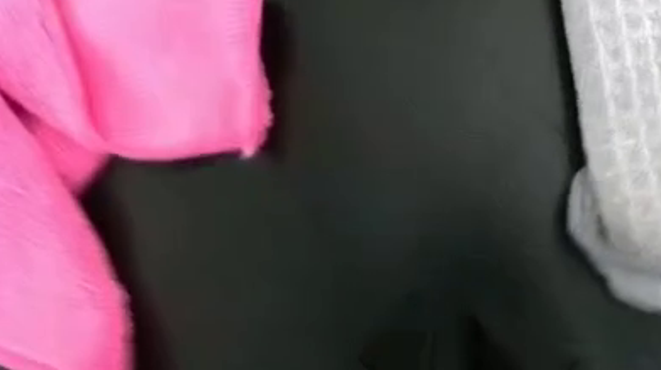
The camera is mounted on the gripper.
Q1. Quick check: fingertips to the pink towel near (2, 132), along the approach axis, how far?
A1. approx. 0.079 m

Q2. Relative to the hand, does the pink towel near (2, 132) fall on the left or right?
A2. left

